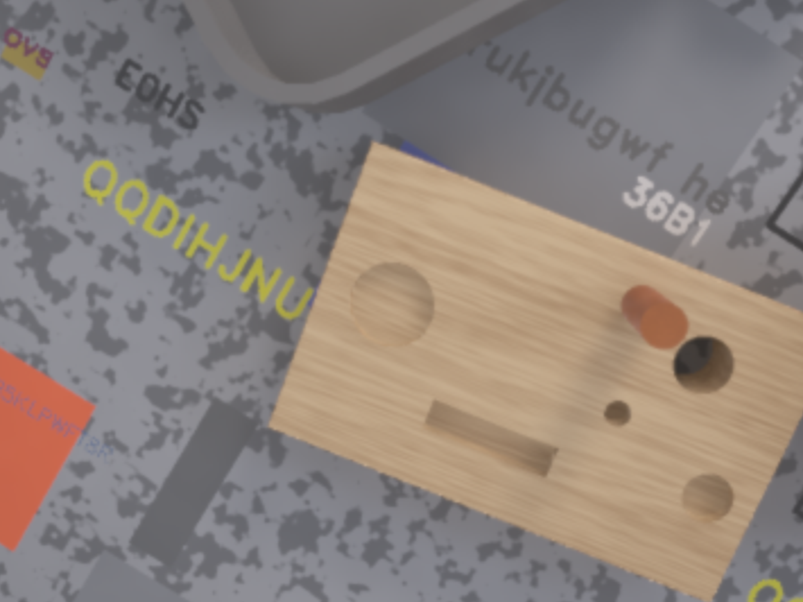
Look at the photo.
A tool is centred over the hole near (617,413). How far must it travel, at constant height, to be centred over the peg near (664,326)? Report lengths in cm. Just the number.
4
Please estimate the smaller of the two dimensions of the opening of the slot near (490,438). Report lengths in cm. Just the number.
1
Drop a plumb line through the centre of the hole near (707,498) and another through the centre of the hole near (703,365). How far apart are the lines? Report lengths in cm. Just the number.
4
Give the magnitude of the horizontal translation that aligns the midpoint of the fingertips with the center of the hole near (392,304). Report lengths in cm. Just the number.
4
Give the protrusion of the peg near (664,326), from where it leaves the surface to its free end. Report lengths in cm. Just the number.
4
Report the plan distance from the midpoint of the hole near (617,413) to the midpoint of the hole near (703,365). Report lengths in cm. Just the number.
3
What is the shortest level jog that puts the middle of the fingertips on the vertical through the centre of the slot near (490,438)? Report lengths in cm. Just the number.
2
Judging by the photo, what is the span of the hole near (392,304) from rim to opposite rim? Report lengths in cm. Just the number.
3
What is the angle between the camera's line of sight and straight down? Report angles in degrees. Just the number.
11
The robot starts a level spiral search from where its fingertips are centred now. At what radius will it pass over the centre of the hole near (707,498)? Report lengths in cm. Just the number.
8
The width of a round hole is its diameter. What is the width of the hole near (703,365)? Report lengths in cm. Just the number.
2
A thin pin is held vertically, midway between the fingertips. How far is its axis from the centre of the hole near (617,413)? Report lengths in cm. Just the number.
5
